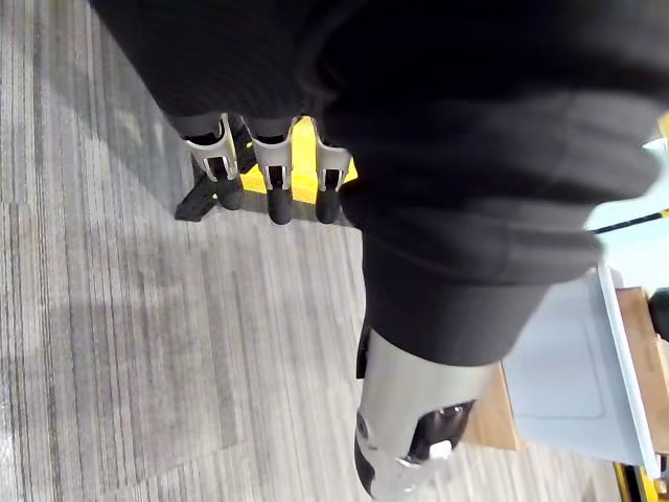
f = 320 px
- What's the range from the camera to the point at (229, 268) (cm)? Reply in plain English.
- The distance between the lens and the point at (229, 268) is 65.7 cm.
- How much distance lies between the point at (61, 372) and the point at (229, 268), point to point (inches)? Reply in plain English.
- The vector from the point at (61, 372) to the point at (229, 268) has a length of 12.1 in.
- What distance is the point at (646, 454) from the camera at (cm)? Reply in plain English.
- Relative to the camera, the point at (646, 454) sits at a depth of 76.1 cm.
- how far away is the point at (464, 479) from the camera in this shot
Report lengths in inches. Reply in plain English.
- The point at (464, 479) lies at roughly 38.6 in from the camera.
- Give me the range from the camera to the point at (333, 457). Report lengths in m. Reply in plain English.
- The camera is separated from the point at (333, 457) by 0.692 m.
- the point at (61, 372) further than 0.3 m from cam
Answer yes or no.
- Yes.
